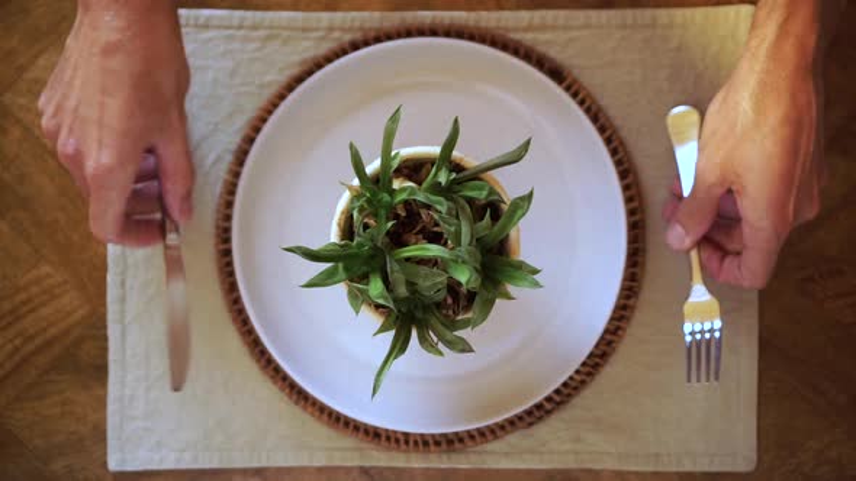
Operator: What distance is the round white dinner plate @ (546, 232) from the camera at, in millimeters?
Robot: 797 mm
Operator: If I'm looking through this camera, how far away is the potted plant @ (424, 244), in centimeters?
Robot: 65.0 cm
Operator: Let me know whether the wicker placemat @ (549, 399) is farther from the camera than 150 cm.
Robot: no
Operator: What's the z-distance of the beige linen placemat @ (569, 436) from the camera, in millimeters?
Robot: 828 mm
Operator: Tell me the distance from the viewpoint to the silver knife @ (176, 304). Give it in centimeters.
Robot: 82.0 cm
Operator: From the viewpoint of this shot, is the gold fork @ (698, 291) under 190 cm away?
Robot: yes
